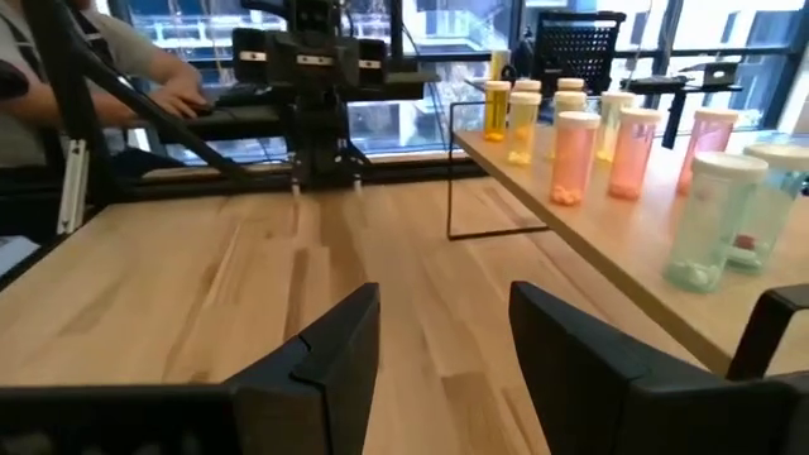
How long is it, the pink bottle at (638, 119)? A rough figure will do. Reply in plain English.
Maybe 0.06 m.
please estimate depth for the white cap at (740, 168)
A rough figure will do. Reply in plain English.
Around 0.17 m.
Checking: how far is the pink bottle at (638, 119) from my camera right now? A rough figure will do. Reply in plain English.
0.27 m, roughly.
